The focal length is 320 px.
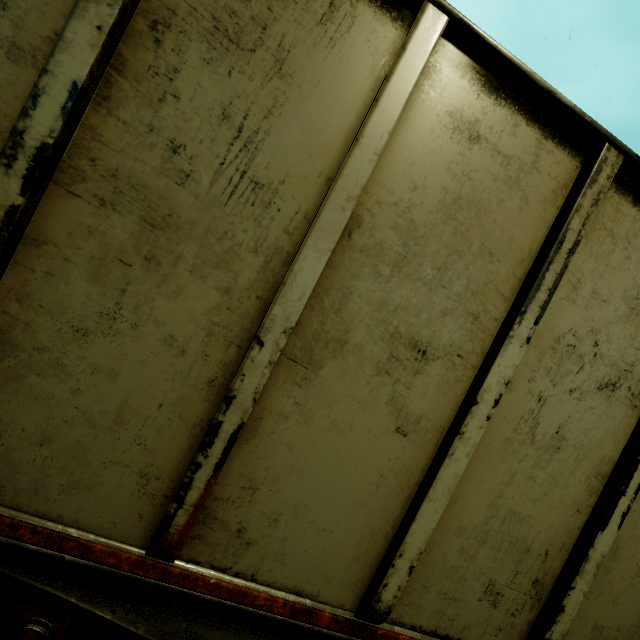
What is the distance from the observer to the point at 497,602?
191cm

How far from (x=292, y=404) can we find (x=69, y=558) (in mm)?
1199

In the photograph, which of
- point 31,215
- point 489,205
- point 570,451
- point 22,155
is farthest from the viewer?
point 570,451

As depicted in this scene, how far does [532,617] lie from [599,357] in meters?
1.64

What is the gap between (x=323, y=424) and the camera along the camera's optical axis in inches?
63.4

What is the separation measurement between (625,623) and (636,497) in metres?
0.88

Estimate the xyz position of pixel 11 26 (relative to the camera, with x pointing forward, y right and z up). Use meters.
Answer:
(1.24, -1.19, 1.13)

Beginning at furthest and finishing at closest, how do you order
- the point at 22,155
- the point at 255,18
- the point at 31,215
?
1. the point at 255,18
2. the point at 31,215
3. the point at 22,155

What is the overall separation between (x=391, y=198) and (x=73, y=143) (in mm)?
1386

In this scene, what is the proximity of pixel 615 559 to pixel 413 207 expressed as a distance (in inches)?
101

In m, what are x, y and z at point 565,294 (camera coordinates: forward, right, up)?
(1.79, 1.37, 0.14)

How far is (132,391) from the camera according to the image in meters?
1.44

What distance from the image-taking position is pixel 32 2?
1240 mm

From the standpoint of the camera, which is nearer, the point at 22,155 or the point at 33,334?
the point at 22,155

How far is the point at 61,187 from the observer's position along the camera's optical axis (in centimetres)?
132

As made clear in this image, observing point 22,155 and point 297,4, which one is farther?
point 297,4

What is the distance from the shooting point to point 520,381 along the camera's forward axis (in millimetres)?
1790

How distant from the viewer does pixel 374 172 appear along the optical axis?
60.4 inches

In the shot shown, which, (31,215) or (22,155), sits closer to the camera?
(22,155)

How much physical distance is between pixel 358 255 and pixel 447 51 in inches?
42.0

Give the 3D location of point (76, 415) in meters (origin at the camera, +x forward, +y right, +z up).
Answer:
(1.41, -1.07, -0.42)

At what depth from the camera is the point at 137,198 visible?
53.9 inches

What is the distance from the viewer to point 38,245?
132 centimetres
